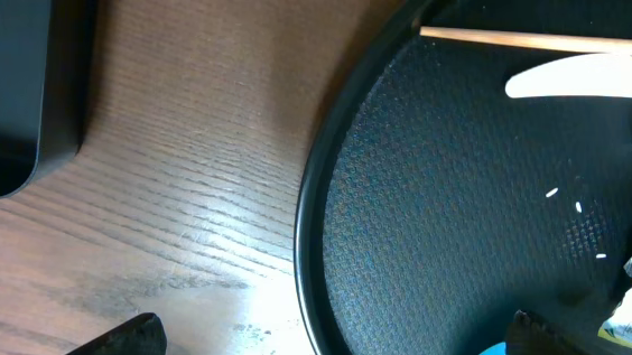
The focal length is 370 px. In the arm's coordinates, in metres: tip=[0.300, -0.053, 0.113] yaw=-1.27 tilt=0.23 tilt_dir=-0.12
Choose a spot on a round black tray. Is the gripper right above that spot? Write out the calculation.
Round black tray: pixel (437, 244)
Going straight down, the gripper lands at: (316, 214)
Error right in the picture ≈ 0.076 m
Error up in the picture ≈ -0.022 m
Picture right, in the arm's axes = (cos(yaw), sin(yaw)) = (cos(-1.27), sin(-1.27)) = (0.296, -0.955)
Picture up, in the arm's axes = (-sin(yaw), cos(yaw)) = (0.955, 0.296)
Move = error right * picture right + error up * picture up = 0.076 * (0.296, -0.955) + (-0.022) * (0.955, 0.296) = (0.001, -0.079) m
New position = tip + move = (0.300, -0.053) + (0.001, -0.079) = (0.301, -0.132) m
Length of the move = sqrt(0.001^2 + (-0.079)^2) = 0.079 m
Lined up (within 0.02 m)? 0.079 >= 0.02, so no
